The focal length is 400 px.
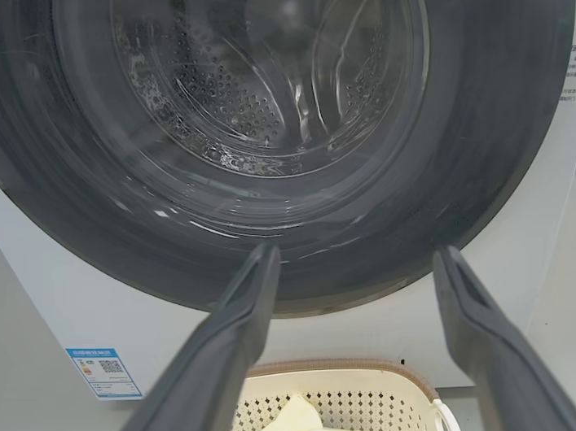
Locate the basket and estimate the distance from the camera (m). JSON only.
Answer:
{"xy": [339, 371], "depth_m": 0.458}

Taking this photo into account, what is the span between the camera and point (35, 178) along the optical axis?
0.375 m

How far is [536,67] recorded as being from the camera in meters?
0.252

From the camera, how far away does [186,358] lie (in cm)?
7.8

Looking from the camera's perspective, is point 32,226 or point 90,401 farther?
point 90,401

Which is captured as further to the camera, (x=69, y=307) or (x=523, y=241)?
(x=69, y=307)

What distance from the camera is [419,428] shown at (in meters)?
0.428

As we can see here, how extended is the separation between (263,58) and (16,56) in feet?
0.641

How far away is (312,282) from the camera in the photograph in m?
0.388

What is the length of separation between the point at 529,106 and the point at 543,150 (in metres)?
0.079

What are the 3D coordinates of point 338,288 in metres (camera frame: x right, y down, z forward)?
(0.048, 0.070, 0.386)

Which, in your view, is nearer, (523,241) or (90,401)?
(523,241)

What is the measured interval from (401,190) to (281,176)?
133 mm

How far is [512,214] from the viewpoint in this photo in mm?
364

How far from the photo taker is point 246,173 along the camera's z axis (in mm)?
427

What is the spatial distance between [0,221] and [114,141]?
15.4cm

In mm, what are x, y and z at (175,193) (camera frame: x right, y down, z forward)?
(-108, -22, 413)

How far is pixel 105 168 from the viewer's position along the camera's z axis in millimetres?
390
